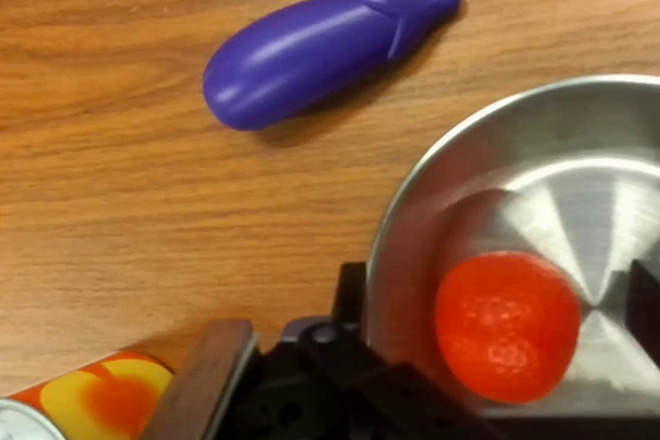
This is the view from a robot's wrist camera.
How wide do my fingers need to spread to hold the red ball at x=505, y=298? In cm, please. Just about 4.2 cm.
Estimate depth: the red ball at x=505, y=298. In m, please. About 0.162 m.
